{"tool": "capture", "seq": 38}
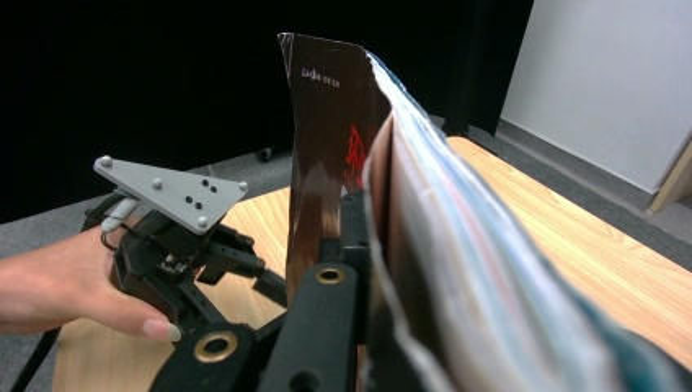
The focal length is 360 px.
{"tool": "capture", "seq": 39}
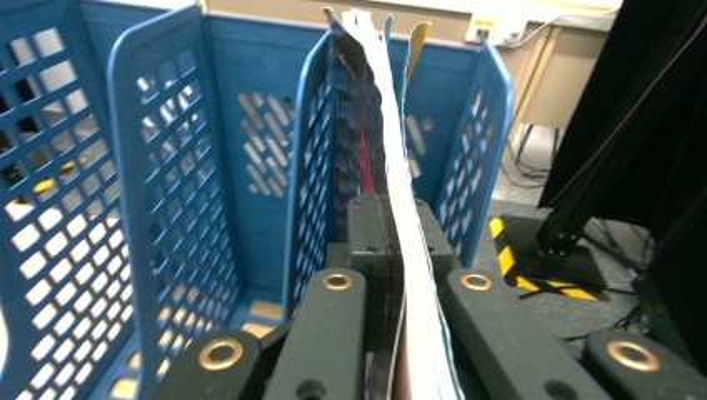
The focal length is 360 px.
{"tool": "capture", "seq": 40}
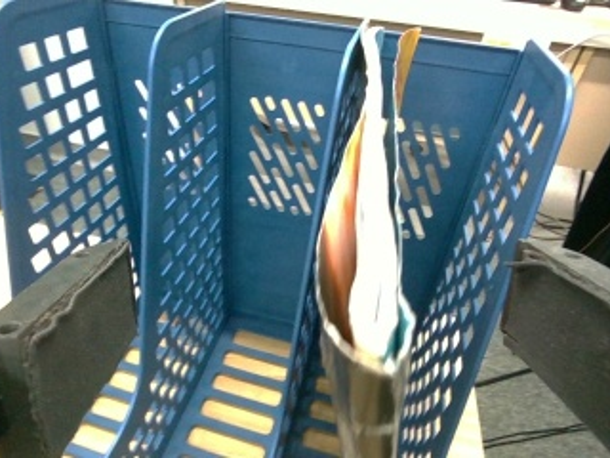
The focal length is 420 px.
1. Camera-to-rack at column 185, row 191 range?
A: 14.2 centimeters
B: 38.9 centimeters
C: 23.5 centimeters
C: 23.5 centimeters
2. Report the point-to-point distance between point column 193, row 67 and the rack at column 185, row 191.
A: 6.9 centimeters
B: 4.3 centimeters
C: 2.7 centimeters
A: 6.9 centimeters
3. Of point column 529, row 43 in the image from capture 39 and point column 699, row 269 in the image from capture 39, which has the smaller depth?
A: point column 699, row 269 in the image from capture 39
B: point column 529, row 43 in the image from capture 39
A: point column 699, row 269 in the image from capture 39
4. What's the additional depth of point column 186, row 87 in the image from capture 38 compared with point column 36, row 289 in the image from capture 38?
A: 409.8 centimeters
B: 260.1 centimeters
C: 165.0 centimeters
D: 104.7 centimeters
D: 104.7 centimeters
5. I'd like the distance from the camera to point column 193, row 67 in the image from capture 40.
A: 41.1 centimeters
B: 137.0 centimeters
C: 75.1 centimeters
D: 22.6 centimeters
D: 22.6 centimeters
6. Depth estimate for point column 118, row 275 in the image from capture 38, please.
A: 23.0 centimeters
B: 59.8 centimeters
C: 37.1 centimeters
A: 23.0 centimeters
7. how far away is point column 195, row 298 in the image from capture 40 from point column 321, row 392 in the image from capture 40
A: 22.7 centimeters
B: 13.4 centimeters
B: 13.4 centimeters
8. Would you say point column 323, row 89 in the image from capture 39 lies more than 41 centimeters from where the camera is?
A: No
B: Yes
A: No
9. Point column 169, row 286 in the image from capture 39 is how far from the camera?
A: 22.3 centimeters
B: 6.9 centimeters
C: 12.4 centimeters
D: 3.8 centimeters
A: 22.3 centimeters
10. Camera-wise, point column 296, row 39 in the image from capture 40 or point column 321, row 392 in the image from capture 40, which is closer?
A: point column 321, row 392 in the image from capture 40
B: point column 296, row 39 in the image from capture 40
B: point column 296, row 39 in the image from capture 40
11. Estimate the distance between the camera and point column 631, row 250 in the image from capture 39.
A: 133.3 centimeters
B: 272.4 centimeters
A: 133.3 centimeters
